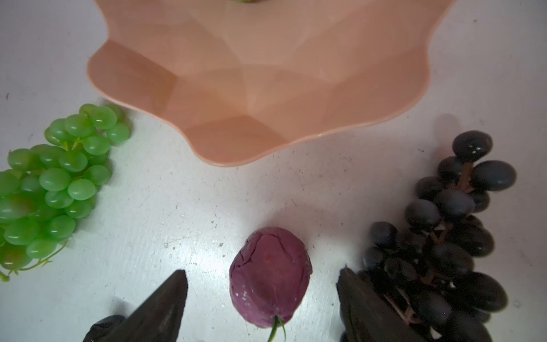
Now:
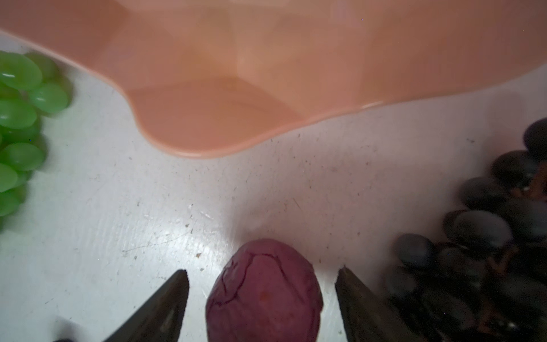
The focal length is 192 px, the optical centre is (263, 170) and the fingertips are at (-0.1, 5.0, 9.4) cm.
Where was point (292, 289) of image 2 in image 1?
[288, 255]
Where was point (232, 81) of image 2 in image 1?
[244, 118]
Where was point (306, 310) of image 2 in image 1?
[297, 268]
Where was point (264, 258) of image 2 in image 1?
[269, 236]
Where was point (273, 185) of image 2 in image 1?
[276, 189]
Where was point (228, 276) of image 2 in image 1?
[244, 249]
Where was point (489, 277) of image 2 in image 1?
[429, 246]
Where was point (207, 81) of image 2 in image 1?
[229, 119]
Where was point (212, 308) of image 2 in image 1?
[234, 269]
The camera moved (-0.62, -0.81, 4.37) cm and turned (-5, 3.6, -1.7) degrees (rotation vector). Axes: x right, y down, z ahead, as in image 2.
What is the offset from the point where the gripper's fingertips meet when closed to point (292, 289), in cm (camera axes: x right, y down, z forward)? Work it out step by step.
In image 1: (288, 255)
Lens distortion: small
With the camera's turn undone = (288, 255) rotated by (5, -3.6, 1.7) degrees = (273, 236)
Disparity in y = 236 − 289 = -53 px
Pixels from centre = 236 − 170 = 66 px
Depth = (focal length × move down − pixels from centre × move ahead) / disparity = (192 × (-0.81) − 66 × 4.37) / (-53) = (-155.52 − 288.42) / (-53) = -443.94 / (-53) = 8.4 cm
Right of the camera ≈ 1.3 cm
Down from the camera ≈ 4.9 cm
Offset = (right, down, depth) − fingertips = (1.3, 4.9, 8.4) − (-0.1, 5.0, 9.4) = (1.4, -0.1, -1.0) cm
Between the fingers? yes
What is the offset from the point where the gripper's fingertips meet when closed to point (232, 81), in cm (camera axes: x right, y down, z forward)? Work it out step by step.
In image 1: (244, 118)
Lens distortion: small
With the camera's turn undone = (244, 118) rotated by (5, -3.6, 1.7) degrees = (233, 98)
Disparity in y = 98 − 81 = 17 px
Pixels from centre = 98 − 170 = -72 px
Depth = (focal length × move down − pixels from centre × move ahead) / disparity = (192 × (-0.81) − (-72) × 4.37) / 17 = (-155.52 − (-314.64)) / 17 = 159.12 / 17 = 9.4 cm
Right of the camera ≈ -1.5 cm
Down from the camera ≈ -4.1 cm
Offset = (right, down, depth) − fingertips = (-1.5, -4.1, 9.4) − (-0.1, 5.0, 9.4) = (-1.4, -9.1, 0.0) cm
Between the fingers? no
